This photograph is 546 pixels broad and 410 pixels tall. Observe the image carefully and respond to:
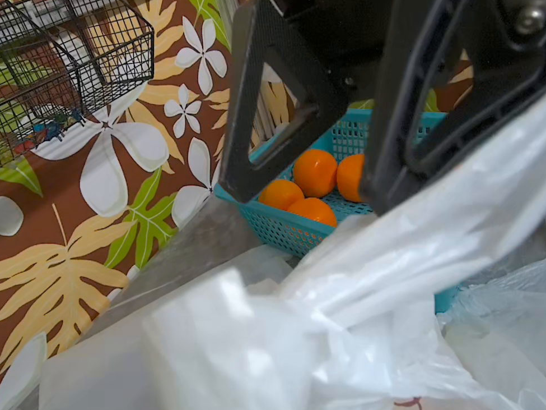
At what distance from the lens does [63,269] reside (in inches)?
21.55

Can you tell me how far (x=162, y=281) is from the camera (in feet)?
1.926

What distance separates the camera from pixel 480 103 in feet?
0.359

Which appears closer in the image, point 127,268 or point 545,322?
point 545,322

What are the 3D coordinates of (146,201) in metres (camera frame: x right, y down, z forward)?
(-0.230, -0.008, 0.663)

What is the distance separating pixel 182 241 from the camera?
0.659 metres

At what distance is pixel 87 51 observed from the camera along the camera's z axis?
0.515 metres

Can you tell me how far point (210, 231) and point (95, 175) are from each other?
209 millimetres

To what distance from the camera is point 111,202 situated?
0.604 meters

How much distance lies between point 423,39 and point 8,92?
1.764ft

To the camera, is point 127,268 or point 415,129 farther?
point 127,268

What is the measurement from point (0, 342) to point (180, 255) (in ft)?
0.879

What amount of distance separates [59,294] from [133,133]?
26.6cm

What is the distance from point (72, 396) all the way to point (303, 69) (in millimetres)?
445

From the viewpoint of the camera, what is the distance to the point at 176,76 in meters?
0.700

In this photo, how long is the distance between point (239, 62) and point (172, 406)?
0.376ft

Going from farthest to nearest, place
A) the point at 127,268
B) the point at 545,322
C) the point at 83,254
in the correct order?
the point at 127,268 > the point at 83,254 > the point at 545,322

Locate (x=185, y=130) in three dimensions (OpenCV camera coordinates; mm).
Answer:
(-176, -139, 732)

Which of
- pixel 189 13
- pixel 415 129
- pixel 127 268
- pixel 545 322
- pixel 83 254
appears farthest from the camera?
pixel 189 13

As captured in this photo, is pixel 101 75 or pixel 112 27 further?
pixel 112 27

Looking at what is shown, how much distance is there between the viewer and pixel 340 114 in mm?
176

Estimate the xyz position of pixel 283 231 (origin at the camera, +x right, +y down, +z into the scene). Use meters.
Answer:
(0.011, 0.031, 0.490)

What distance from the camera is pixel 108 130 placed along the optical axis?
23.24 inches
